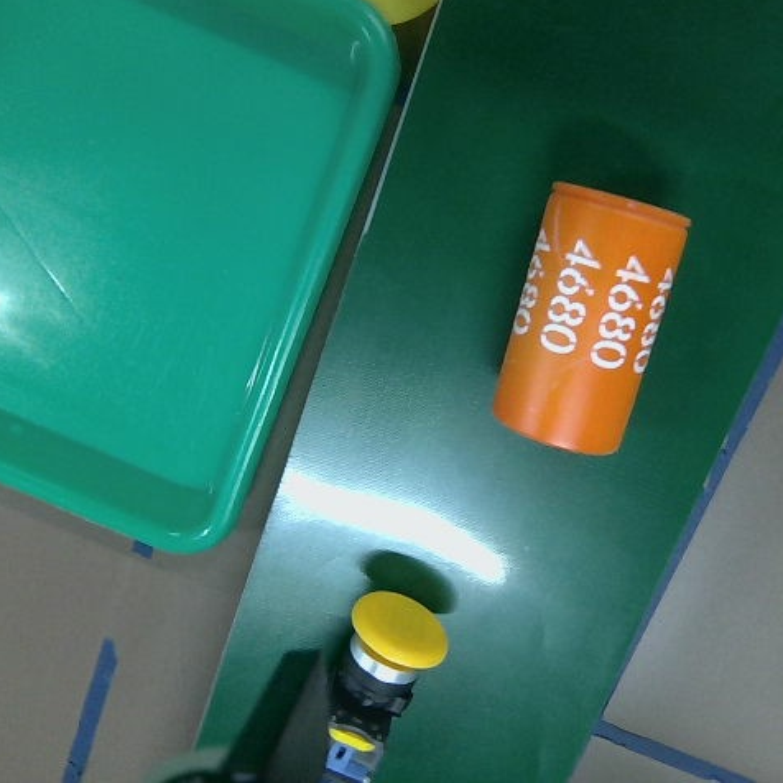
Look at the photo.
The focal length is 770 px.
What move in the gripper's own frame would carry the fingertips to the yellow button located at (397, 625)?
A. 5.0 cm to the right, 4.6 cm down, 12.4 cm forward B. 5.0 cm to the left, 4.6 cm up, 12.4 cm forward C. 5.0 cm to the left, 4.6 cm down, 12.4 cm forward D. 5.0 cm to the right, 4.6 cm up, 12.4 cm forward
C

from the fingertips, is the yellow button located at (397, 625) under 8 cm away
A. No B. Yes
A

